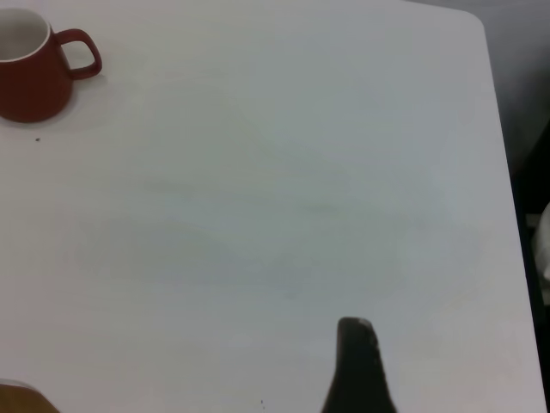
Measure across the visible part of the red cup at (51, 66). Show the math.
Physical size ≈ 9.1 cm
Edge pixels: (51, 26), (51, 117)
Size in the image = 117 - 26 = 91 px
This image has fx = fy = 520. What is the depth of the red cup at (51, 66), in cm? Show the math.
Depth = focal length · physical size / size in the image = 520 · 9.1 / 91 = 52.0 cm
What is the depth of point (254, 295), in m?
0.478
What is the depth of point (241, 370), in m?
0.444
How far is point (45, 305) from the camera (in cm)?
45.5
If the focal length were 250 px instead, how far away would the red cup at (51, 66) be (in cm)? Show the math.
Depth = focal length · physical size / size in the image = 250 · 9.1 / 91 = 25.0 cm
